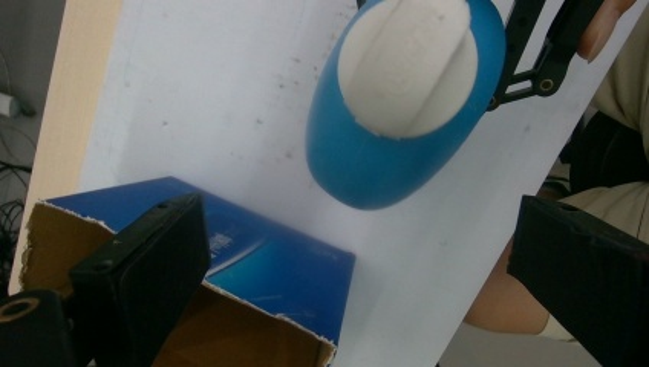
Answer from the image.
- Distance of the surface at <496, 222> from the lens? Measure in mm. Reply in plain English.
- The surface at <496, 222> sits 357 mm from the camera.
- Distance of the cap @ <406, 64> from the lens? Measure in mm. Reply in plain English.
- The cap @ <406, 64> sits 68 mm from the camera.
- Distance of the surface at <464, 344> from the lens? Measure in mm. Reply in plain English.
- The surface at <464, 344> sits 1125 mm from the camera.
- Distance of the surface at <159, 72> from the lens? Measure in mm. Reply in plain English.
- The surface at <159, 72> sits 384 mm from the camera.
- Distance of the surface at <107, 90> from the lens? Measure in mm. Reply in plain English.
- The surface at <107, 90> sits 398 mm from the camera.
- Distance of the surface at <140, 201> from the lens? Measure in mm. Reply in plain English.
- The surface at <140, 201> sits 310 mm from the camera.
